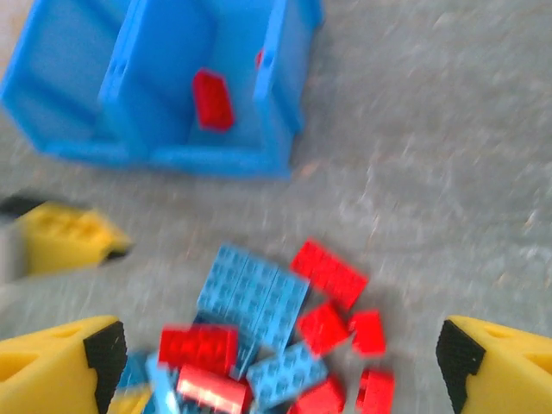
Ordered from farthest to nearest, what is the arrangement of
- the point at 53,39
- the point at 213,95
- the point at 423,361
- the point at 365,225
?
the point at 53,39 > the point at 213,95 > the point at 365,225 > the point at 423,361

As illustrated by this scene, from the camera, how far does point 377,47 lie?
35.9 centimetres

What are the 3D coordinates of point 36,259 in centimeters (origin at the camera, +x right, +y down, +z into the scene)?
(-13.8, 3.1, 19.0)

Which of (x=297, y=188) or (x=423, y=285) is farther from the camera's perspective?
(x=297, y=188)

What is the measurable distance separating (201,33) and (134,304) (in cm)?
32.1

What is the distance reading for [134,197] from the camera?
0.401 metres

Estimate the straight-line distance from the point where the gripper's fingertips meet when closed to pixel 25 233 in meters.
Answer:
0.158

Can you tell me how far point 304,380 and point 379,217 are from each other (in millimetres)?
155

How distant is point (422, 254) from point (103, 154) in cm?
33.4

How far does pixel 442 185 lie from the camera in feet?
0.991

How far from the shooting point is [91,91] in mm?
440

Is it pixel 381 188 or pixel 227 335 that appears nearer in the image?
pixel 227 335

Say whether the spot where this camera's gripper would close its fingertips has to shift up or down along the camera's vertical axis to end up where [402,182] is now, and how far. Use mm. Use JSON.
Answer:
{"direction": "up", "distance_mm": 55}

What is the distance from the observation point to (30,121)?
1.245 ft

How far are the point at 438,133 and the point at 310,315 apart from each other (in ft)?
0.672

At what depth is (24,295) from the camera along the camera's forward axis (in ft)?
1.347

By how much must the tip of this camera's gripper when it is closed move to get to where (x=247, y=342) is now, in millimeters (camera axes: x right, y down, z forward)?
(-28, 86, 201)

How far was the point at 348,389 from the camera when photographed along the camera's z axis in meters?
0.280

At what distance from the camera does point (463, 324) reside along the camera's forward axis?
0.083 meters

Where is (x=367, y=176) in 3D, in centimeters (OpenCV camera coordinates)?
(8.5, -2.7, 32.4)

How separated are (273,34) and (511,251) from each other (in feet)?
0.850

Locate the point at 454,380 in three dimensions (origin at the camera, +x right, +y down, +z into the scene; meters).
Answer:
(0.045, 0.045, 0.085)

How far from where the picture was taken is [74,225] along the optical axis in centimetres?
20.1

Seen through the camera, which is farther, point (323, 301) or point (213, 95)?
point (213, 95)

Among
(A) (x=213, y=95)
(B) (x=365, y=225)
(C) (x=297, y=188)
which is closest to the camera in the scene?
(B) (x=365, y=225)

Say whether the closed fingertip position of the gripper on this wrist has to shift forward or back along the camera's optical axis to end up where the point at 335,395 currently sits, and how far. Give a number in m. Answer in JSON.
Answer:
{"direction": "forward", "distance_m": 0.162}

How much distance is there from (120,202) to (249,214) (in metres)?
0.170
